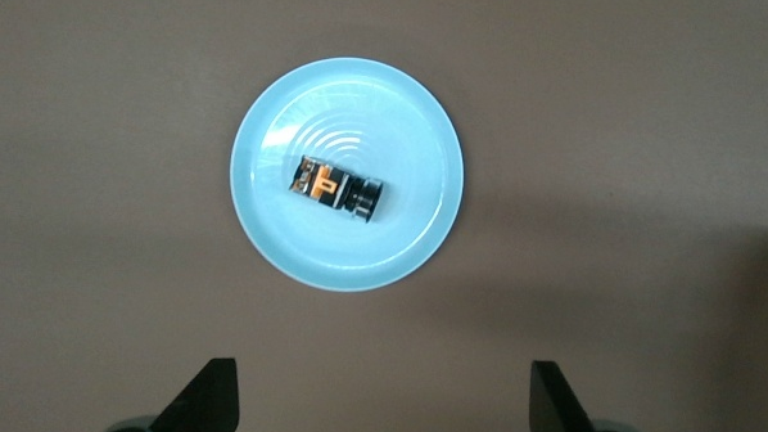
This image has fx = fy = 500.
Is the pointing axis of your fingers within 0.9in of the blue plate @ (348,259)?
no
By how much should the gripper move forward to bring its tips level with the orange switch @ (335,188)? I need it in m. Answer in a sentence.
Moving straight along its axis, the tool tip reaches the level of the orange switch @ (335,188) after 0.216m.
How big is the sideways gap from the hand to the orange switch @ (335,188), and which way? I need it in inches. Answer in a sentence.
Lining my fingers up with the orange switch @ (335,188) takes a sideways move of 2.0in to the left.
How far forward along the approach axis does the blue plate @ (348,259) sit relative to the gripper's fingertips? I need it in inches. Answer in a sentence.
The approach depth from the fingertips to the blue plate @ (348,259) is about 9.8in.
